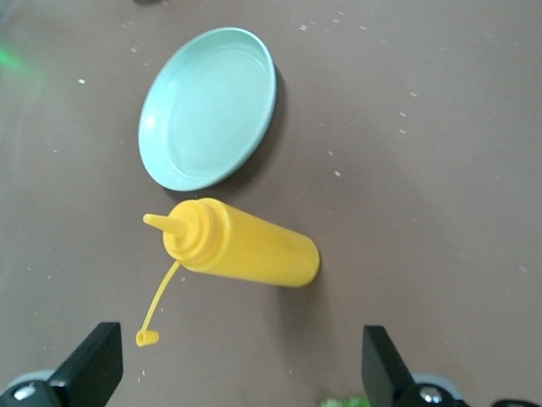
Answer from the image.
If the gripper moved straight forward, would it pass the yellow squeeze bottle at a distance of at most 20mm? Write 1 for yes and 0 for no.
0

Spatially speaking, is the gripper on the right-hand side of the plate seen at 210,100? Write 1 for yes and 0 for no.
1

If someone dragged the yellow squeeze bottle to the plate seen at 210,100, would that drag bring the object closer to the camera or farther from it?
farther

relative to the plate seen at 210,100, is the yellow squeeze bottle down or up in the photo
down

